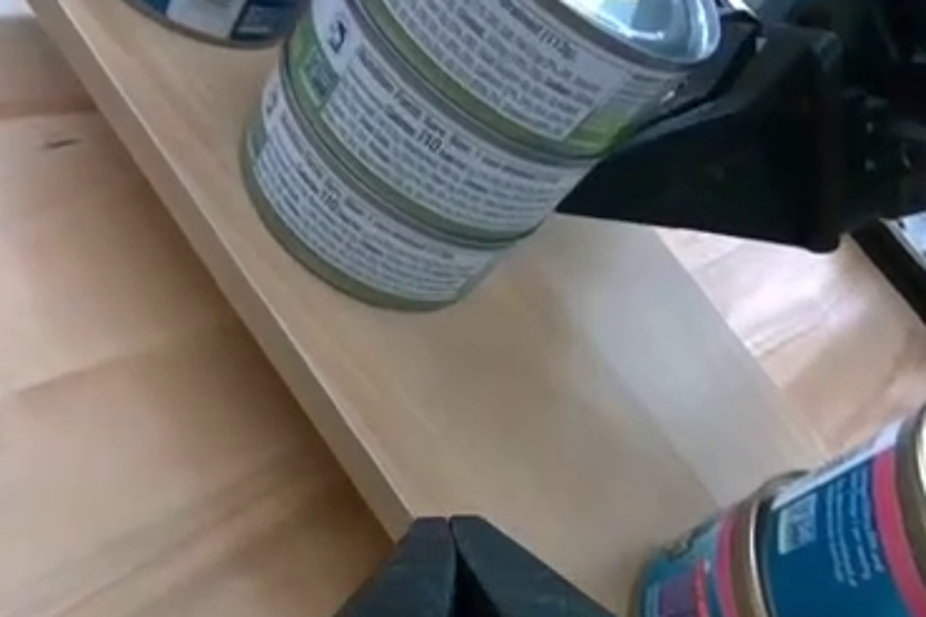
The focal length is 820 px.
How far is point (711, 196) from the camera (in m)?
0.231
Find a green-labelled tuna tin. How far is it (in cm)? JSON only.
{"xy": [468, 181], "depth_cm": 19.9}
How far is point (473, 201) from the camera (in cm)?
20.5
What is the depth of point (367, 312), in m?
0.231
